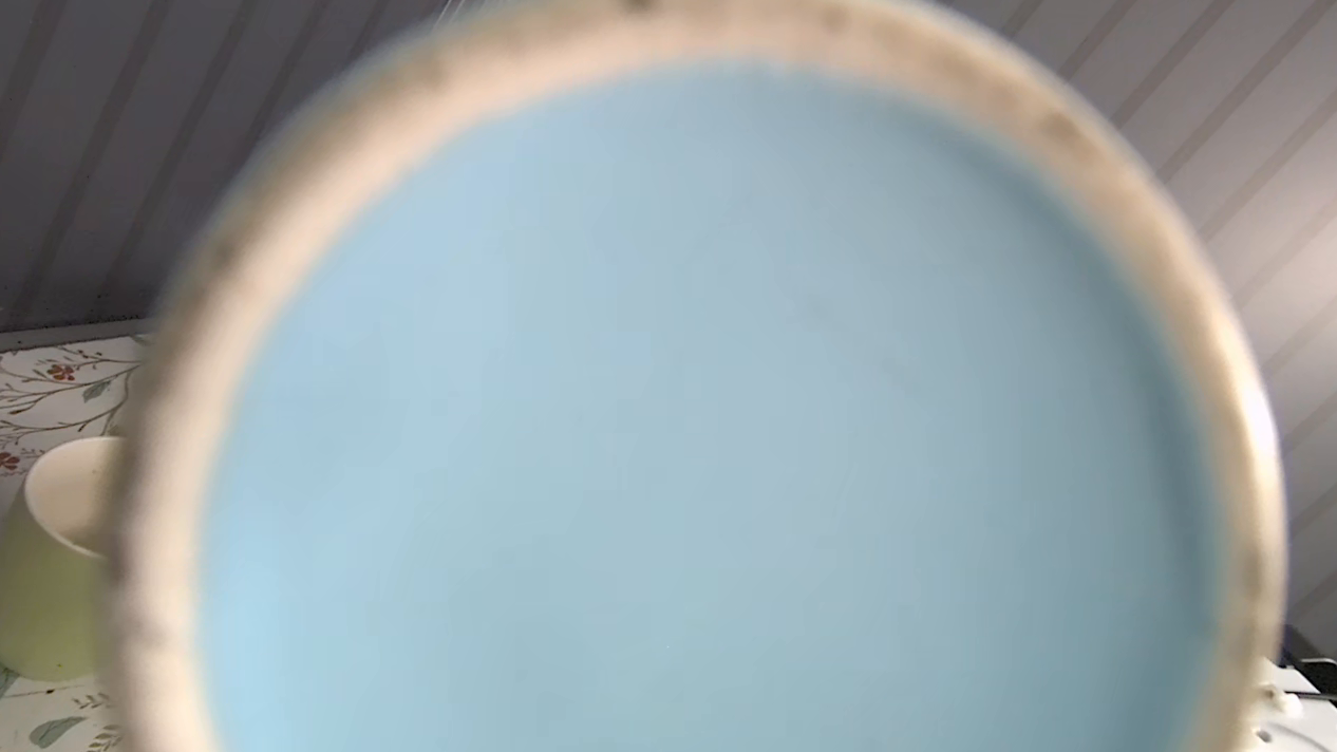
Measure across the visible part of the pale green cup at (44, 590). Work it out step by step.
Actual span ≈ 11.7 cm
Edges: (36, 680), (59, 446)
Span in pixels = √((59 − 36)² + (680 − 446)²) = 235 px
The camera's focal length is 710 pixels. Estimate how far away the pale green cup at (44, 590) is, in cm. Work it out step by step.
Distance = focal length × actual span / span in pixels = 710 × 11.7 / 235 = 35.3 cm
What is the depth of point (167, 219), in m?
0.574
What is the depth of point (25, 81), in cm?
42.4
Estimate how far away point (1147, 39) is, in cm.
57.2
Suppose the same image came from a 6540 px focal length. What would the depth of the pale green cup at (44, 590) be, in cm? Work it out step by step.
Distance = focal length × actual span / span in pixels = 6540 × 11.7 / 235 = 325.6 cm
